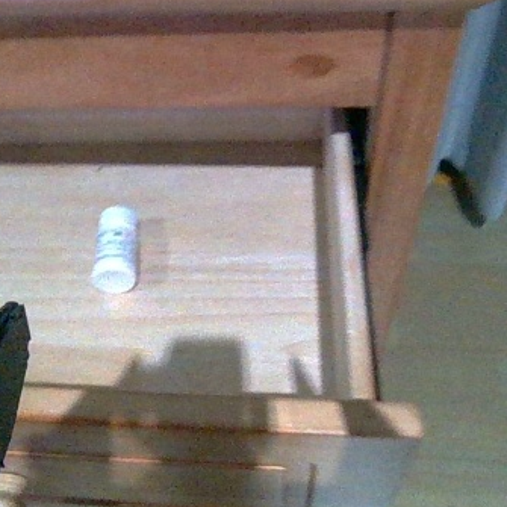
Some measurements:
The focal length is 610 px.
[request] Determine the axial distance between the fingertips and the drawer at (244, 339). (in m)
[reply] 0.21m
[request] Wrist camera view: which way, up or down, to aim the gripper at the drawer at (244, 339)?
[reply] down
